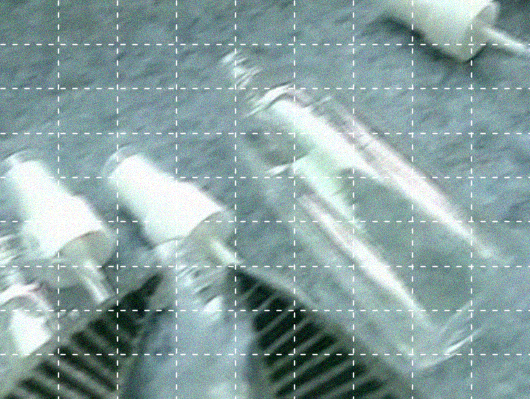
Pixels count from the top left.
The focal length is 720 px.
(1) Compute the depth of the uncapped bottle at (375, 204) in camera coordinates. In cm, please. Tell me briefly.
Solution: Around 23.3 centimetres.
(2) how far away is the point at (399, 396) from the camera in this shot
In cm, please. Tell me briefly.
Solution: 9.6 centimetres.
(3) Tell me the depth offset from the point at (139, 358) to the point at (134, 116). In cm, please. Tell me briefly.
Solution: Roughly 15.0 centimetres farther from the camera.
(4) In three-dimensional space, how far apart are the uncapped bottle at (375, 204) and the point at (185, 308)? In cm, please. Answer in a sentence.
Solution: It comes to 12.4 centimetres.
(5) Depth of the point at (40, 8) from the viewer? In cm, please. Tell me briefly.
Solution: Looks like 29.5 centimetres.
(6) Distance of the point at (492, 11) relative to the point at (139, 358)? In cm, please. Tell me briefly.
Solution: About 20.4 centimetres apart.
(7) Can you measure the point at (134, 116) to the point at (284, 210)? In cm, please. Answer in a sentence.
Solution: It comes to 6.8 centimetres.
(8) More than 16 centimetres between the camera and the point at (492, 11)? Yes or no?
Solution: yes
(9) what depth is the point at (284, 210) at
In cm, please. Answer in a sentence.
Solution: It's roughly 23.3 centimetres from the lens.
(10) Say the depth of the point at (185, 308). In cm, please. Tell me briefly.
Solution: 12.0 centimetres, roughly.
